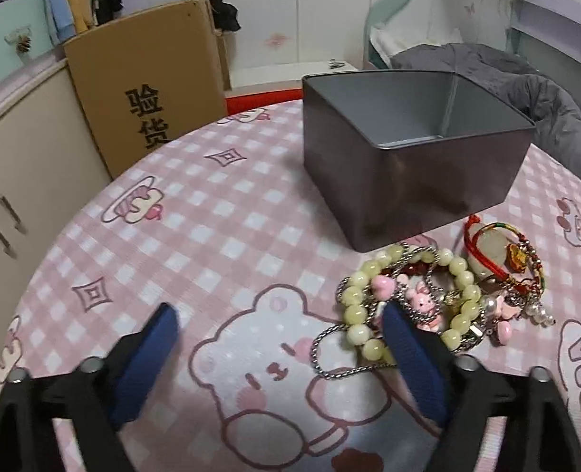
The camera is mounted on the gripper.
the point at x=118, y=335 depth value (meters)	0.13
the point at x=184, y=262 depth value (meters)	0.16
the point at x=524, y=253 depth value (meters)	0.14
the point at x=378, y=99 depth value (meters)	0.19
